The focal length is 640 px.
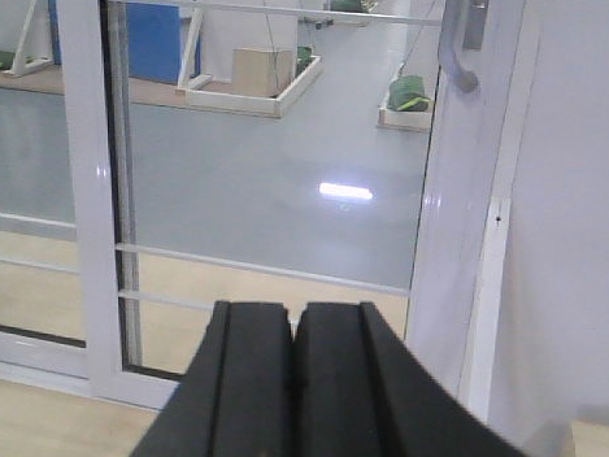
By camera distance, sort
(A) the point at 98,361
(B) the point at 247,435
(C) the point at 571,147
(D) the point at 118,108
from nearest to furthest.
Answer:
(B) the point at 247,435
(C) the point at 571,147
(D) the point at 118,108
(A) the point at 98,361

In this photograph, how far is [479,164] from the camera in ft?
3.368

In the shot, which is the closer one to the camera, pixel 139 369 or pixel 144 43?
pixel 144 43

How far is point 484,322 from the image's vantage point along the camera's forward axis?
1.023 metres

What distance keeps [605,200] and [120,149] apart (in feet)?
2.768

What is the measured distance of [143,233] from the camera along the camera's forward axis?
125.6 cm

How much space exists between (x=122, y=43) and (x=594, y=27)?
0.760m

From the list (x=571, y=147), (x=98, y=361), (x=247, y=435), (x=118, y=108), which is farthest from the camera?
(x=98, y=361)

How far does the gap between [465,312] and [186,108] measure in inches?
23.86

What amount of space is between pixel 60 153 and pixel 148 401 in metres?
0.560

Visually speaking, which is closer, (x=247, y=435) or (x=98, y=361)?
(x=247, y=435)

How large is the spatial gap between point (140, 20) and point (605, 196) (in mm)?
811

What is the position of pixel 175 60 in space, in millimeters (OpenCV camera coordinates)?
(-222, -289, 1080)

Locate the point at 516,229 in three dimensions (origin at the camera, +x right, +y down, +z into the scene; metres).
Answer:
(0.346, 0.000, 1.065)

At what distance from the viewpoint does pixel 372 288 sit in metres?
1.180

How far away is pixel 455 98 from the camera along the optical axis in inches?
38.88

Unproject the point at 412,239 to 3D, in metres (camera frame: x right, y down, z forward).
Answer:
(0.188, 0.019, 1.131)

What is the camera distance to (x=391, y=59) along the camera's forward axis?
1.002 metres

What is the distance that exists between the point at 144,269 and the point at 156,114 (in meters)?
0.327

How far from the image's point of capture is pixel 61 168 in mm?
1252

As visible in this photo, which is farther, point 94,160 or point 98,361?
point 98,361

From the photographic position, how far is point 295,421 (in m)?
0.086

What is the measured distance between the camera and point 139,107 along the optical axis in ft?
3.753
